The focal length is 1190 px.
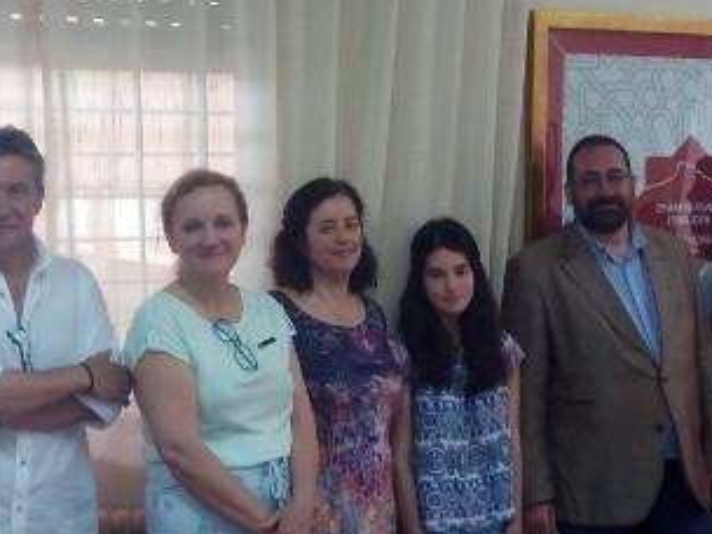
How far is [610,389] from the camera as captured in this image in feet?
8.63

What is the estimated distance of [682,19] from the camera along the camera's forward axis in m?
3.15

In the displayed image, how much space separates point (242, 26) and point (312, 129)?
0.27 metres

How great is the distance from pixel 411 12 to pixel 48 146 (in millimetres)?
897

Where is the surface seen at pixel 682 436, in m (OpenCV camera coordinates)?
(0.73, 0.38, 2.64)

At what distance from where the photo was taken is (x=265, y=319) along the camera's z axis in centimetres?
225

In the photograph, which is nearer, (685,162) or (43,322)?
(43,322)

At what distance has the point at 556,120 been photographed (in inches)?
119

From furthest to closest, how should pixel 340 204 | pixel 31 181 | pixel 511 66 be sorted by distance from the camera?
pixel 511 66 > pixel 340 204 > pixel 31 181

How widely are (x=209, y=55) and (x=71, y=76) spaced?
0.31 meters

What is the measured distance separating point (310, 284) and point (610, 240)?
28.9 inches

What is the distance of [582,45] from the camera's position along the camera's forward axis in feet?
9.98

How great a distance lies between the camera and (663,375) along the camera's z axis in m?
2.65

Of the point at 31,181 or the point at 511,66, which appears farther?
the point at 511,66

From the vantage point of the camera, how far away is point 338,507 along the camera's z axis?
7.82ft

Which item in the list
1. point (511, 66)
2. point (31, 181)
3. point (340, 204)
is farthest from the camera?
point (511, 66)

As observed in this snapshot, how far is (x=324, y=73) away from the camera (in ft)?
8.92

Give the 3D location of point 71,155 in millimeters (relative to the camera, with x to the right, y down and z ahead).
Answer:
(-605, -236, 2554)

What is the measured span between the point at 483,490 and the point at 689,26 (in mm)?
1395

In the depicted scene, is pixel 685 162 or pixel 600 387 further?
pixel 685 162

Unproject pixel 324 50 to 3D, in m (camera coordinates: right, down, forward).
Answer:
(-0.07, -0.49, 2.72)

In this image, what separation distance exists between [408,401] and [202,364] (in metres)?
0.58

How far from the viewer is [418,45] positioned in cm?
281
